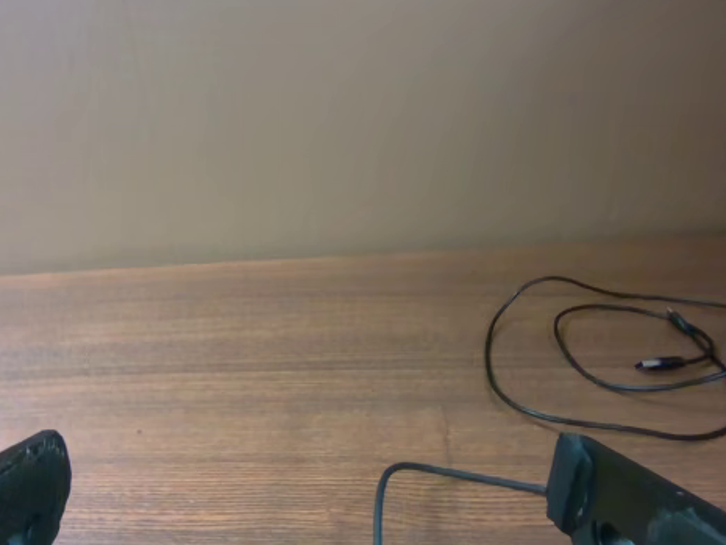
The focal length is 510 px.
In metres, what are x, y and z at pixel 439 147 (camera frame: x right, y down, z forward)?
(0.087, -0.145, 0.597)

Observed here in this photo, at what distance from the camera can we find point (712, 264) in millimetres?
569

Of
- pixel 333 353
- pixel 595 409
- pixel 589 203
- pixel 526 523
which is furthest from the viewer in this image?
pixel 589 203

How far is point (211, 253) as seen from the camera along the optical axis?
642 mm

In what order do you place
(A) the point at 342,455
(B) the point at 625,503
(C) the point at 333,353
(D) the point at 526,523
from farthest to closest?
(C) the point at 333,353
(A) the point at 342,455
(D) the point at 526,523
(B) the point at 625,503

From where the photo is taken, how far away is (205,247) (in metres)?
0.638

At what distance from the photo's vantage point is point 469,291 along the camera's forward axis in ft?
1.759

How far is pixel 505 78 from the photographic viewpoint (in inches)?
22.28

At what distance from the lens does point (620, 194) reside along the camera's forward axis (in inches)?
24.82

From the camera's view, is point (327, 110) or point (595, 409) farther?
point (327, 110)

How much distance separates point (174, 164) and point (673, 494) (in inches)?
23.75

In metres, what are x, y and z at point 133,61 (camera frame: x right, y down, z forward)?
(-0.254, -0.233, 0.536)

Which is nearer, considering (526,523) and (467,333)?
(526,523)

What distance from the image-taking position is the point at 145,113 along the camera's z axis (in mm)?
561

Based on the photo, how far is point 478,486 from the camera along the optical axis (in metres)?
0.315

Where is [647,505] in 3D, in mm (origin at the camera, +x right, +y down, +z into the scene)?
(40, 33, 74)

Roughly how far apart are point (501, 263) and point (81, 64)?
20.51 inches

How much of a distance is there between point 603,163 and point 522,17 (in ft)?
0.632

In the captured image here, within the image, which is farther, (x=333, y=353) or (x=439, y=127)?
(x=439, y=127)

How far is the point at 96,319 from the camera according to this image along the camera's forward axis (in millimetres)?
511

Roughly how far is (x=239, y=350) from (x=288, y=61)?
316 millimetres

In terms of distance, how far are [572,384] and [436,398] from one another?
0.104 m

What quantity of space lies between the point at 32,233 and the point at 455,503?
606 mm
